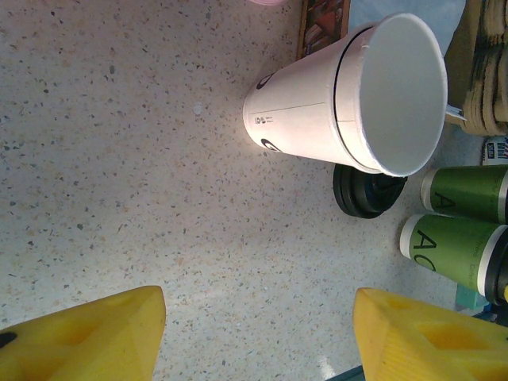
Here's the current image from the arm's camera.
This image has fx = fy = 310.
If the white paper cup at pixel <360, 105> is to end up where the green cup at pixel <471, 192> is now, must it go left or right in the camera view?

Right

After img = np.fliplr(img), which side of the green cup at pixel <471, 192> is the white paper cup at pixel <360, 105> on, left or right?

Right

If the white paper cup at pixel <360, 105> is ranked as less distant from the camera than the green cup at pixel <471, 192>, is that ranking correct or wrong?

Correct

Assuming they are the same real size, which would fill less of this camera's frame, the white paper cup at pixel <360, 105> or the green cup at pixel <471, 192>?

The green cup

